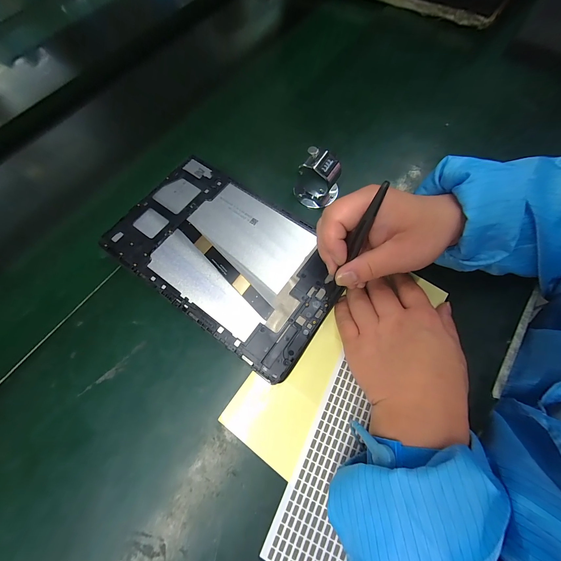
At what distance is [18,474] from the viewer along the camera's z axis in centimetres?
22.5

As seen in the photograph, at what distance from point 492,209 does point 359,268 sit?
0.108m

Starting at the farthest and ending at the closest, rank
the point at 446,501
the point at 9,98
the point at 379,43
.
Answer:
the point at 9,98 → the point at 379,43 → the point at 446,501

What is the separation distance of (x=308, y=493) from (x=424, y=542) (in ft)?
0.328

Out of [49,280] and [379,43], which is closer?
[49,280]

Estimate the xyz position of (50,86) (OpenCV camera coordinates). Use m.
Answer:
(-0.690, -0.582, 0.772)

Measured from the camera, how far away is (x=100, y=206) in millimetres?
336

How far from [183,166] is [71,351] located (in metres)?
0.234

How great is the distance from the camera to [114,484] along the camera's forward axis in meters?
0.221

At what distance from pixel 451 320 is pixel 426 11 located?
542 mm

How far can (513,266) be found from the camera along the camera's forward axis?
0.800 ft

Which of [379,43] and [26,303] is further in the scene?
[379,43]

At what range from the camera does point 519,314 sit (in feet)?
0.862

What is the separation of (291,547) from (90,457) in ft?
0.608

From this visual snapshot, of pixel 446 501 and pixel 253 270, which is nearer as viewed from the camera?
pixel 446 501

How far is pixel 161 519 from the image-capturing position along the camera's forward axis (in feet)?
0.694

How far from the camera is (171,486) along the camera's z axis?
0.721 feet

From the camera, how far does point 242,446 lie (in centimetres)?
22.7

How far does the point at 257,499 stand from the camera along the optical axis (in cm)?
21.4

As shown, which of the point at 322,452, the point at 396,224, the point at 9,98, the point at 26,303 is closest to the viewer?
the point at 396,224

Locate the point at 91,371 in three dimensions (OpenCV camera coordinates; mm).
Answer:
(-186, 90, 254)

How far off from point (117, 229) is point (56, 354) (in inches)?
5.56

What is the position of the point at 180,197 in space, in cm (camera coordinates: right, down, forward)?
(-11.5, -9.5, 29.6)
